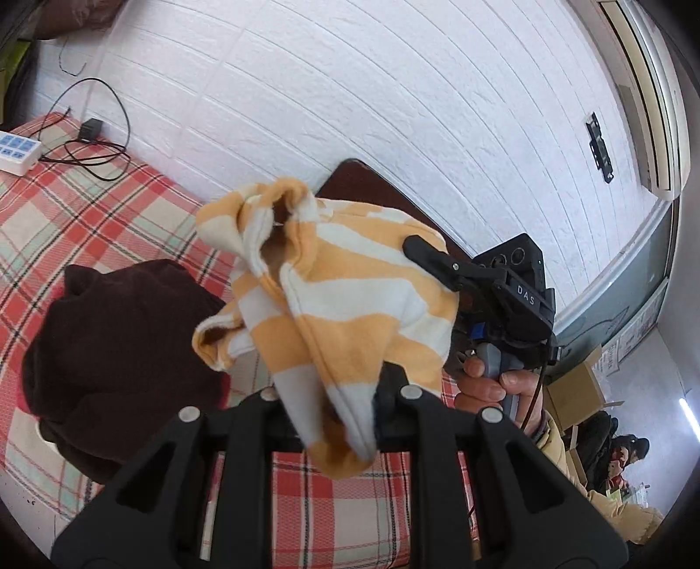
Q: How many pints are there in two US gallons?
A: There are 16 US pints in two US gallons.
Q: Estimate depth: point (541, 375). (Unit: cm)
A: Depth: 15.9 centimetres.
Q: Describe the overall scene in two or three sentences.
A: A striped piece of cloth is held up in front of the camera, with black gripper parts along the bottom edge and a hand holding another gripper device on the right. Behind it are a plaid cloth with a dark bundled fabric on it and a white wall with a brick pattern. Some cables lie at the left, and an open cardboard box sits at the right.
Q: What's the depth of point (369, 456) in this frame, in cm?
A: The depth is 7.4 centimetres.
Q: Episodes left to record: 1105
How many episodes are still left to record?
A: 1105 episodes
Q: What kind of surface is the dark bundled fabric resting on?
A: A red and white plaid cloth
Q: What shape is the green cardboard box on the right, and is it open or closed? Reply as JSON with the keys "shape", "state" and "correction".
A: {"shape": "boxy, with straight sides", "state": "open", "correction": "The cardboard box is brown, not green."}
